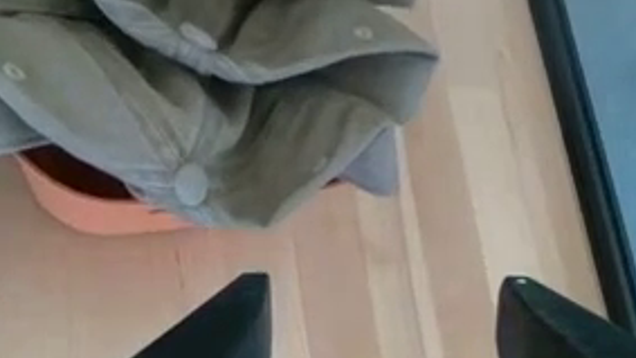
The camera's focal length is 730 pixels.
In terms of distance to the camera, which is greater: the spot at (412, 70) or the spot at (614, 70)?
The spot at (614, 70), by depth.
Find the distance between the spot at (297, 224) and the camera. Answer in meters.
Roughly 0.476 m from the viewpoint.
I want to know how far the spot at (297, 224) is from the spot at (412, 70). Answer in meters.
Looks like 0.184 m.
